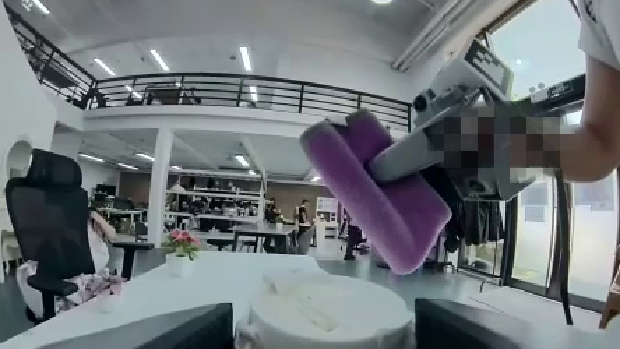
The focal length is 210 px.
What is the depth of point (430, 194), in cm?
16.6
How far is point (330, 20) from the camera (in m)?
4.29
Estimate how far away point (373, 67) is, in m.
4.71
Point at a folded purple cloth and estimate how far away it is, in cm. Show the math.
Location: (377, 187)
Edges: (323, 121), (430, 250)
Size in pixels = sqrt((430 - 323)**2 + (250 - 121)**2) = 168 px
True size ~ 12.4 cm
Distance from the camera = focal length * true size / size in pixels = 210 * 12.4 / 168 = 15.5 cm
